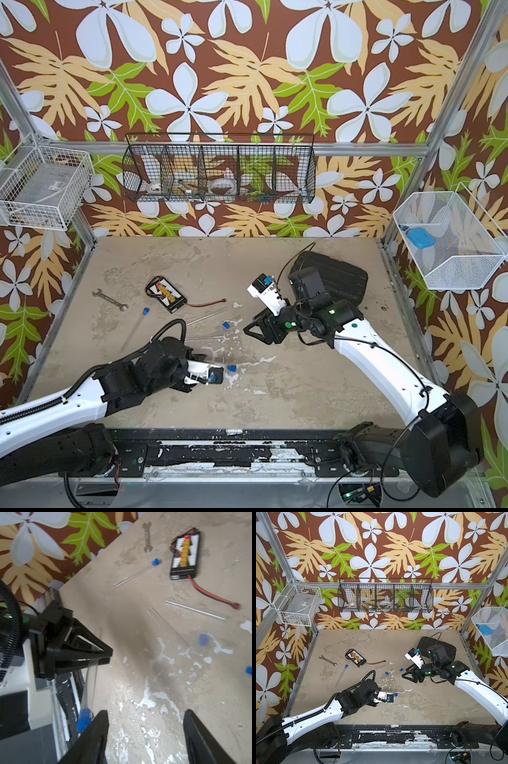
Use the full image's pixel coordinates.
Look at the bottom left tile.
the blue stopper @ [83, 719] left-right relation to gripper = Left.
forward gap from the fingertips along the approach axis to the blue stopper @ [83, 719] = 4 cm.
